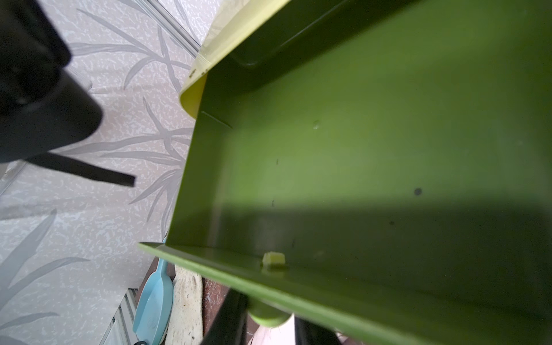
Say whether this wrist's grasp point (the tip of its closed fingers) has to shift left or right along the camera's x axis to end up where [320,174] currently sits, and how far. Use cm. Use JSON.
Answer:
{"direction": "right", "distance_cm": 2.9}

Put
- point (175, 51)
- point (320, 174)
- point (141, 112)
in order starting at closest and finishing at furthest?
point (320, 174) < point (141, 112) < point (175, 51)

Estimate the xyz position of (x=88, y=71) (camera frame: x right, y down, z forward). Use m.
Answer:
(-0.476, -0.252, 0.509)

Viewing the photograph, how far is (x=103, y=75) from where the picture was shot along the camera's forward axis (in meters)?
0.529

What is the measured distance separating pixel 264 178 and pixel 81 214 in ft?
2.041

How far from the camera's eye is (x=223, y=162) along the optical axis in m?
0.172

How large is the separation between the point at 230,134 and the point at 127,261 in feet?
2.052

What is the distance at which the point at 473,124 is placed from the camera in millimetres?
70

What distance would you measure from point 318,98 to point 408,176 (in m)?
0.066

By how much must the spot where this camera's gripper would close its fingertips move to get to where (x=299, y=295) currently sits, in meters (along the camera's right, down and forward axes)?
(0.008, -0.019, -0.041)

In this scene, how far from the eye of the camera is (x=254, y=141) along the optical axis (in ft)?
0.527

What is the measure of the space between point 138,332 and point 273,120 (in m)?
0.557

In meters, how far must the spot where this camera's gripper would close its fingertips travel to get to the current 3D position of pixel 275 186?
0.057

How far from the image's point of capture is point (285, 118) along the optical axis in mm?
139

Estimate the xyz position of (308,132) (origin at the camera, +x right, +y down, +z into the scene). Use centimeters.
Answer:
(2.5, -2.4, 12.4)

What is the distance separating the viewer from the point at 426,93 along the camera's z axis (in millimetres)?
82

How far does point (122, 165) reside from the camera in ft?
1.851

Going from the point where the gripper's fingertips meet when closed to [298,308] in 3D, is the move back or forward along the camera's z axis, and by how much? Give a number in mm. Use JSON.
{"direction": "back", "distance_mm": 44}

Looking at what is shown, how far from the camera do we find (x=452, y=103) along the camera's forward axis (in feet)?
0.247

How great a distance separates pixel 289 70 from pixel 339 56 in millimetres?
40

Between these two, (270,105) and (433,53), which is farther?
(270,105)

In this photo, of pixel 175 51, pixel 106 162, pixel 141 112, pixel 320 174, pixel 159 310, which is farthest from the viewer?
pixel 175 51

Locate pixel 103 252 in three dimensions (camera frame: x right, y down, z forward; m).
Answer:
(-0.465, 0.205, 0.542)

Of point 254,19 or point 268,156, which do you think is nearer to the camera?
point 254,19

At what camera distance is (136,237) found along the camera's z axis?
592 millimetres

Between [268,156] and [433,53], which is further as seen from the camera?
[268,156]

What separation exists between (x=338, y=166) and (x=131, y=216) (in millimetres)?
669
